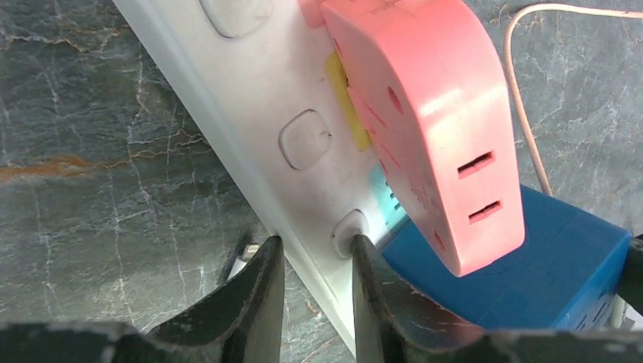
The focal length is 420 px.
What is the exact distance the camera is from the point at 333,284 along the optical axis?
0.151 m

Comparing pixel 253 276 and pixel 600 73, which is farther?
pixel 600 73

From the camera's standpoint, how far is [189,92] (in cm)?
10.8

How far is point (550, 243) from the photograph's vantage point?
13.8cm

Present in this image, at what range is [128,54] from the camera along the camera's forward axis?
11.3cm

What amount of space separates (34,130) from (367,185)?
0.312ft

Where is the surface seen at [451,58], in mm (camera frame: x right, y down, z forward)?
(22, -21, 73)

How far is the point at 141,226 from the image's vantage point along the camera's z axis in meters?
0.131

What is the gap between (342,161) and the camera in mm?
132

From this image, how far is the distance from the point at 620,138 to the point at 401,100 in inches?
15.16

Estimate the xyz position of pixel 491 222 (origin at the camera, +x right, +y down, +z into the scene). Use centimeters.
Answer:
(3.6, 0.9, 8.9)

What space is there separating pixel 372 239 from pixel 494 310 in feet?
0.153

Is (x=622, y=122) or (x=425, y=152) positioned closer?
(x=425, y=152)

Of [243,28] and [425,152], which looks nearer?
[425,152]

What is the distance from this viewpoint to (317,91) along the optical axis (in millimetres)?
118

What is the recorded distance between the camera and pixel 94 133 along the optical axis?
114mm

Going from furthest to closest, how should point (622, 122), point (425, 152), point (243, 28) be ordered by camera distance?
point (622, 122) > point (243, 28) > point (425, 152)

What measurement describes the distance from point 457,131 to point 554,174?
275 mm

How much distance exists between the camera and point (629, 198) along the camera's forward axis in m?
0.453

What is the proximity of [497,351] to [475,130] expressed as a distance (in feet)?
0.160

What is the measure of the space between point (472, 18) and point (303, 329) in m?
0.158

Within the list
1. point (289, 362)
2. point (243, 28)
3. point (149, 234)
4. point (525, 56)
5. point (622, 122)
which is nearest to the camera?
point (243, 28)

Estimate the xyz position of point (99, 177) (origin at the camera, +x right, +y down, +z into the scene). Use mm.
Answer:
(-62, -1, 118)
